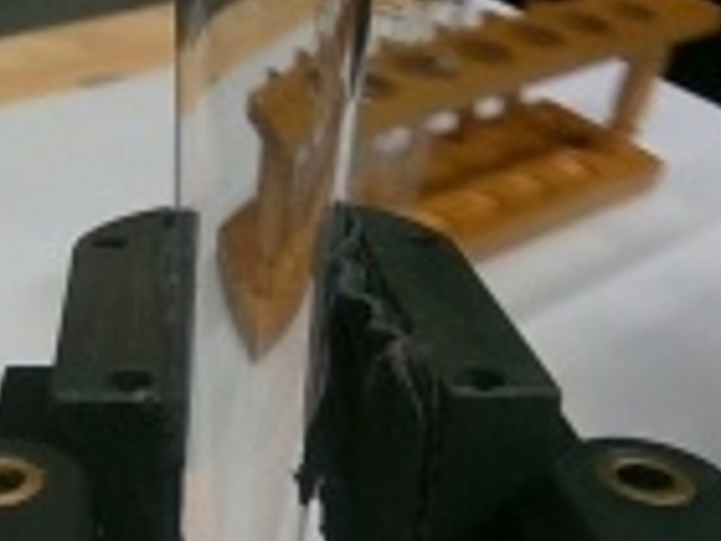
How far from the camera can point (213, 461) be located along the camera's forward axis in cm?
8.5

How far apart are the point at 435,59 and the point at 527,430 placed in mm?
324

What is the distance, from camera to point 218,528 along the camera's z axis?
0.09 metres

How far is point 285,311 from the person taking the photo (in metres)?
0.08

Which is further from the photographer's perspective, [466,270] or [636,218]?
[636,218]

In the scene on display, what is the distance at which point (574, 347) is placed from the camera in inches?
16.49

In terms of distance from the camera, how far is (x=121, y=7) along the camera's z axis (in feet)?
6.96

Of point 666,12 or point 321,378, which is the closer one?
point 321,378

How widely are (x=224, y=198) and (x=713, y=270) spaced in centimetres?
43.3

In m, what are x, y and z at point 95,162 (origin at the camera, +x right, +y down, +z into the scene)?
(-0.111, -0.045, 0.457)

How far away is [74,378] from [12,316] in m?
0.31

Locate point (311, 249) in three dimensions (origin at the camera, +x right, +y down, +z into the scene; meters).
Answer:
(-0.004, -0.001, 0.078)

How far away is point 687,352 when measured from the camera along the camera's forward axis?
1.415 ft

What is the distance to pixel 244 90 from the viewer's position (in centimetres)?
7.0

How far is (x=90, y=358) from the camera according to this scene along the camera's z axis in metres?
0.08

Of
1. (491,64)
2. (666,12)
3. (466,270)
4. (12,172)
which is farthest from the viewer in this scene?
(666,12)

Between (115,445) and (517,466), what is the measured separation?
0.03 metres

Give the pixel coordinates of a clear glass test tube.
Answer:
(244,90)
